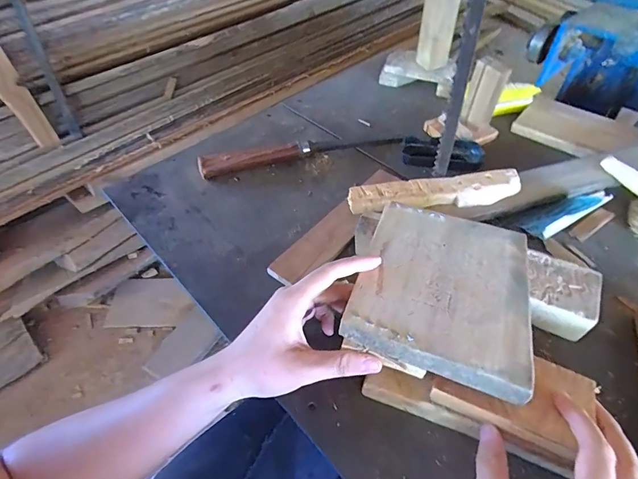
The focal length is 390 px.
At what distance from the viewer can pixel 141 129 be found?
4.137ft

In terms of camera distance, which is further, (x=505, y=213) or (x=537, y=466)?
(x=505, y=213)

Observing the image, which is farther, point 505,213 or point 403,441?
point 505,213

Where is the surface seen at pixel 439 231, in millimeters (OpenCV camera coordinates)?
(122, -8, 390)

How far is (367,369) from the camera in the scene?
316 mm

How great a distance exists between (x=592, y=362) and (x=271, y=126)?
0.522 meters

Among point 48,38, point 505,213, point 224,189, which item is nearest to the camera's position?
point 505,213

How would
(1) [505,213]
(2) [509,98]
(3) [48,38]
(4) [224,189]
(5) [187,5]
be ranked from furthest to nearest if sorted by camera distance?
(5) [187,5] > (3) [48,38] > (2) [509,98] > (4) [224,189] > (1) [505,213]

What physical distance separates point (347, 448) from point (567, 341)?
238mm

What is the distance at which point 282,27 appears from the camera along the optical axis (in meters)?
1.314

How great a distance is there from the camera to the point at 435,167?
1.584 ft

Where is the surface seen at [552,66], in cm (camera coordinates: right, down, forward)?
(18.6, -13.8, 30.8)

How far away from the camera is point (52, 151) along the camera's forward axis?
1159 millimetres

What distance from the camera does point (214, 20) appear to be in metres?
1.260

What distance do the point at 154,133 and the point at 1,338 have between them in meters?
0.747

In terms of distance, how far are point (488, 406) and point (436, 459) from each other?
6.7 cm

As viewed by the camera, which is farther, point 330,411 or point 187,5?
point 187,5

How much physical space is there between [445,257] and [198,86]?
1.231 meters

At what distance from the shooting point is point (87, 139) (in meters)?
1.199

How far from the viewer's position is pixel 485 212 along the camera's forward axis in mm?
464

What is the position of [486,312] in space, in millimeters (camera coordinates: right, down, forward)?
(137, 60, 316)

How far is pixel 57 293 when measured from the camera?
1.160m

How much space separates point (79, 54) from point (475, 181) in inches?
48.59
